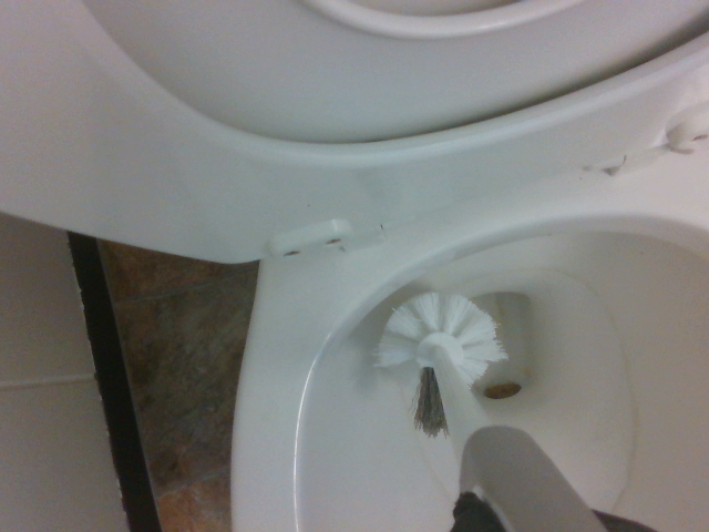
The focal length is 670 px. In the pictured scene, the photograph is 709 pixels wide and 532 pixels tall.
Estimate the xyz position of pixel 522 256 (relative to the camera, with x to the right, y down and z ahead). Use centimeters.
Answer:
(11.6, -0.2, 47.0)

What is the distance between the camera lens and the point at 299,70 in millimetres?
199

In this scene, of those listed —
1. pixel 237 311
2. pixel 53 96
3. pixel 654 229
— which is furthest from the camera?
pixel 237 311

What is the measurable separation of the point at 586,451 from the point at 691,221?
0.744ft

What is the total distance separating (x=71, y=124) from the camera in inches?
7.11

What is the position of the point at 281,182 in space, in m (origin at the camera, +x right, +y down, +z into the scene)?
(-0.026, -0.027, 0.237)

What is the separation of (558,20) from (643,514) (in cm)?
38.2

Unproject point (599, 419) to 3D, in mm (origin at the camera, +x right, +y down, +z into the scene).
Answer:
(182, 120, 506)

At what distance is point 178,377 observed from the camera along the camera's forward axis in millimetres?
714

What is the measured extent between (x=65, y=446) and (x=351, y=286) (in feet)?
1.110

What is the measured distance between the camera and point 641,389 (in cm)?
48.4

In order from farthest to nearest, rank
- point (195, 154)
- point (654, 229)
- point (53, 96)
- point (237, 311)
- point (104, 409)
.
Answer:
point (237, 311) > point (104, 409) > point (654, 229) > point (195, 154) > point (53, 96)

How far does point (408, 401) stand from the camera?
48.2 centimetres

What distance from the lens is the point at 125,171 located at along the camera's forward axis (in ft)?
0.675

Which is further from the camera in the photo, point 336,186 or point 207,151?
point 336,186

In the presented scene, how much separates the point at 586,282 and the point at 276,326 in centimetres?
26.6

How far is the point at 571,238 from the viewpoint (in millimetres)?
440

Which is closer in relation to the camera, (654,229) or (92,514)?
(654,229)

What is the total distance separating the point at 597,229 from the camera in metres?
0.365

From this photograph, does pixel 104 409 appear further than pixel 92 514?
Yes

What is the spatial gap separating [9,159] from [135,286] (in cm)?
56.4

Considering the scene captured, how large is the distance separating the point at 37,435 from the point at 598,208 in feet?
1.416

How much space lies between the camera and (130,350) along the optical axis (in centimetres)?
71.8
